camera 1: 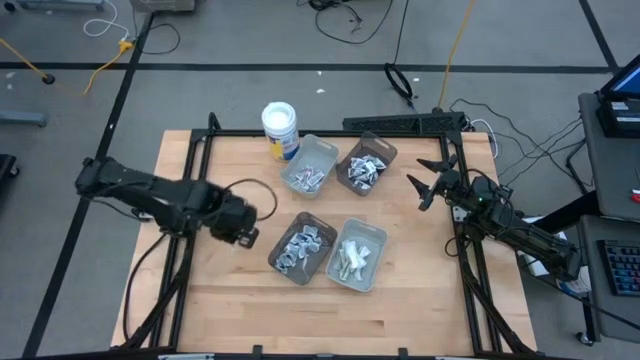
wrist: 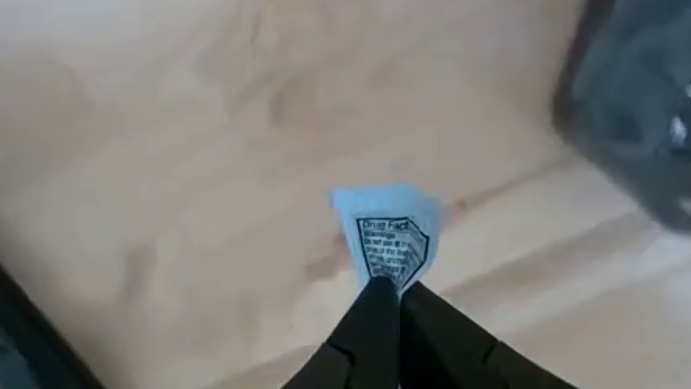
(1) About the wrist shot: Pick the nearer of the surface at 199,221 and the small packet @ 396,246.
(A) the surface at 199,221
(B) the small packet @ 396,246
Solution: B
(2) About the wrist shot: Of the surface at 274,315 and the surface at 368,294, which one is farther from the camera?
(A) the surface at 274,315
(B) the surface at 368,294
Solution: A
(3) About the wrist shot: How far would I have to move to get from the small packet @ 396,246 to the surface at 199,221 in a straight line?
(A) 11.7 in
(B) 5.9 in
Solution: B
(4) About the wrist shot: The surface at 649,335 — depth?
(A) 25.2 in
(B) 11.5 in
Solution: B
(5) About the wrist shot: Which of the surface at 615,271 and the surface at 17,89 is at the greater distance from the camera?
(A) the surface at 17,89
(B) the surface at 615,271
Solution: B
